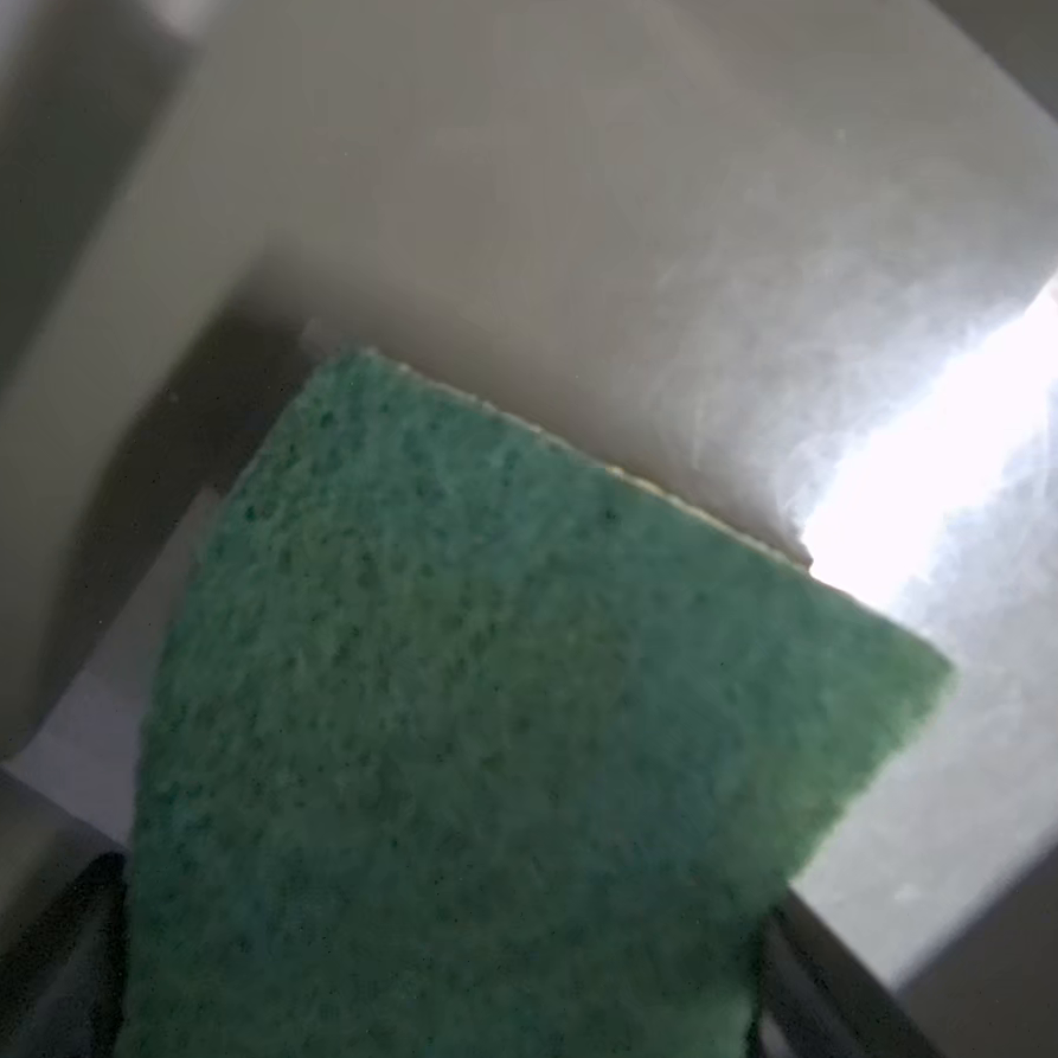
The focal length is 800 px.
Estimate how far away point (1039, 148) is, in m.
0.08
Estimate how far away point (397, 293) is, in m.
0.09
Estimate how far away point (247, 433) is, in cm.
9.5
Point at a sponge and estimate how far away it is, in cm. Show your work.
Pixel: (487, 732)
Edge pixels: (146, 715), (755, 1006)
Size in the image = sqrt((755 - 146)^2 + (1006 - 715)^2) = 675 px
Actual size: about 6.6 cm
Depth = focal length * actual size / size in the image = 800 * 6.6 / 675 = 7.8 cm
